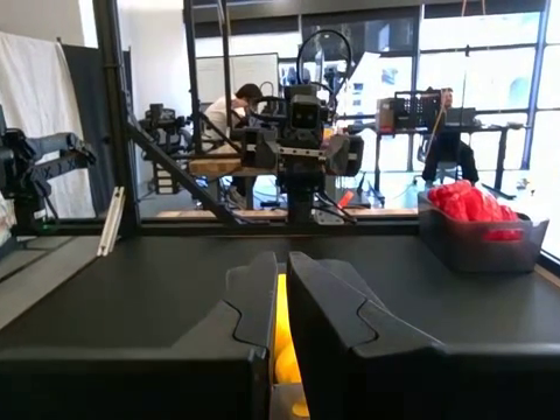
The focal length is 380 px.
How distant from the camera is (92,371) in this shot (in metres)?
0.033

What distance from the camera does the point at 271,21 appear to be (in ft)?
13.162

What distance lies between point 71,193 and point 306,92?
299.7 centimetres

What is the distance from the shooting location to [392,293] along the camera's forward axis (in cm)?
53.4

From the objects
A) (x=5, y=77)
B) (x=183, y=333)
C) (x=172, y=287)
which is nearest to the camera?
(x=183, y=333)

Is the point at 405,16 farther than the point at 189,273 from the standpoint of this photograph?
Yes

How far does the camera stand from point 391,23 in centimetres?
399.1

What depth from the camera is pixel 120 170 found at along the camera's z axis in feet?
2.588

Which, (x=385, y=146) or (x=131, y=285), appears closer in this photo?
(x=131, y=285)

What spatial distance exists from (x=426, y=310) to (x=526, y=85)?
14.858 ft

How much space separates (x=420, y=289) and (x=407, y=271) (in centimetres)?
6.4

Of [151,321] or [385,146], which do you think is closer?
[151,321]

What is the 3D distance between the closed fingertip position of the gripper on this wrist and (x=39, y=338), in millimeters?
458

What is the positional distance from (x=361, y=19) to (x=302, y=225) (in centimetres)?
387.1

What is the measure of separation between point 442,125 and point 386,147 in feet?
1.789

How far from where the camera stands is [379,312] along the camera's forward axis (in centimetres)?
7.2

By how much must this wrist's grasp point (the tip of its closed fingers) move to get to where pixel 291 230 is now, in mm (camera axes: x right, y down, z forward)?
(19, 23, 675)

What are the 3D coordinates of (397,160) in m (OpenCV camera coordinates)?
(1.188, -0.506, 3.965)

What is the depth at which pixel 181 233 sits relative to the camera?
0.809m

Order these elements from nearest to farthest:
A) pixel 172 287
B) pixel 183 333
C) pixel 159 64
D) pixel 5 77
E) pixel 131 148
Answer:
pixel 183 333, pixel 172 287, pixel 131 148, pixel 5 77, pixel 159 64

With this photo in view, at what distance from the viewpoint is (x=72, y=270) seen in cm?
62.7

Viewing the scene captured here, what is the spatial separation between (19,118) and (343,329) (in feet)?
11.058

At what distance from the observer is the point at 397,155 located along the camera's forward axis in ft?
12.988

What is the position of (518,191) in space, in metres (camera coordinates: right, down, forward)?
(2.368, -0.180, 3.931)

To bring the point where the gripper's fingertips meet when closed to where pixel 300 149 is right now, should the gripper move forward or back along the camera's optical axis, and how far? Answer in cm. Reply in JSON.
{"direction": "forward", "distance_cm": 48.9}

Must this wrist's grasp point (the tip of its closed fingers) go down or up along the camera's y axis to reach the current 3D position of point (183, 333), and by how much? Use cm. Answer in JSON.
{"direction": "down", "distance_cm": 12.6}

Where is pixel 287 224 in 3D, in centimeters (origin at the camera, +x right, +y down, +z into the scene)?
(1.4, 3.0, 78.6)
